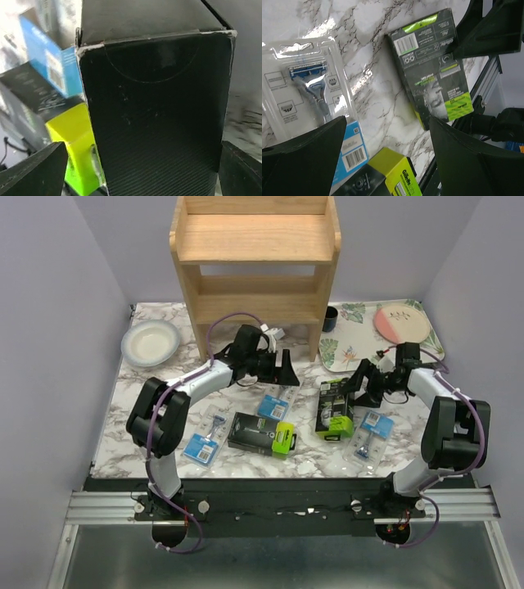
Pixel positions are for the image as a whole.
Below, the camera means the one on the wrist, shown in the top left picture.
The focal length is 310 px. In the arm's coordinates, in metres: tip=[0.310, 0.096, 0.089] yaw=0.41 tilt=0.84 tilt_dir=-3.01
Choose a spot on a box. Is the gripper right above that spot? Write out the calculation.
Box: pixel (151, 114)
Where the gripper would land: (140, 148)
Error right in the image ≈ 0.014 m
Error up in the image ≈ 0.033 m
Image right, in the arm's axes = (cos(yaw), sin(yaw)) = (cos(0.41), sin(0.41)) = (0.917, 0.399)
Image up, in the arm's axes = (-sin(yaw), cos(yaw)) = (-0.399, 0.917)
Move = error right × image right + error up × image up = 0.014 × (0.917, 0.399) + 0.033 × (-0.399, 0.917) = (0.000, 0.036) m
Goal = tip + move = (0.310, 0.096) + (0.000, 0.036) = (0.310, 0.132) m
Distance to move = √(0.000² + 0.036²) = 0.036 m
Lined up (within 0.02 m)? 0.036 ≥ 0.02, so no
